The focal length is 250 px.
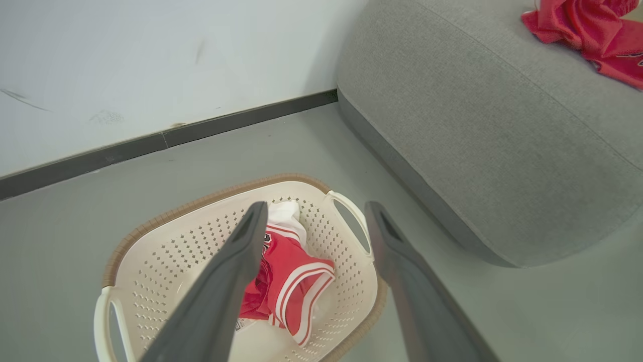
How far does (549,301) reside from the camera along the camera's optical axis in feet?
1.594

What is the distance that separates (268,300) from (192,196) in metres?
0.240

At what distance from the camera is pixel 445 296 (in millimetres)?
62

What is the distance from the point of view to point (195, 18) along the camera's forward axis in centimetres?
35.1

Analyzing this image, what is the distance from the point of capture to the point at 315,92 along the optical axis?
633 mm

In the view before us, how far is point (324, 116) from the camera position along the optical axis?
64.6cm

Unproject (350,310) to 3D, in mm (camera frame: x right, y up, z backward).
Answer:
(41, -180, -329)

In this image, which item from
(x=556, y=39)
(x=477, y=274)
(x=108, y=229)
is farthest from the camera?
(x=477, y=274)

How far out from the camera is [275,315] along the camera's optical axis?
32.0cm

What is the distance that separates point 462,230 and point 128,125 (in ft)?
2.055

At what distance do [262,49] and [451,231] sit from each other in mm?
503

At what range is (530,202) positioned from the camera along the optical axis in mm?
326

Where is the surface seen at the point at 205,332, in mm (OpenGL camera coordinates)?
(-26, -36, -55)

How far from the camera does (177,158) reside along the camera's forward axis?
18.92 inches

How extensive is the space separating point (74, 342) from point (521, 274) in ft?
2.558

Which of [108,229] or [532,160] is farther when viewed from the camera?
[108,229]

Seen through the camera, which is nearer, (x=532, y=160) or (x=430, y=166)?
(x=532, y=160)

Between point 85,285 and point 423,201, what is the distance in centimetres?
58.9

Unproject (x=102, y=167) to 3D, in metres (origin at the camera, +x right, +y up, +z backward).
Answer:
(-0.396, 0.015, -0.434)

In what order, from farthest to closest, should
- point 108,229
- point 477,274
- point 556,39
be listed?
point 477,274 → point 108,229 → point 556,39

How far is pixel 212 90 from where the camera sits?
0.466 meters

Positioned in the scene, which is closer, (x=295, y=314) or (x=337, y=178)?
(x=295, y=314)

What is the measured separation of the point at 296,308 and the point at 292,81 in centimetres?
45.7
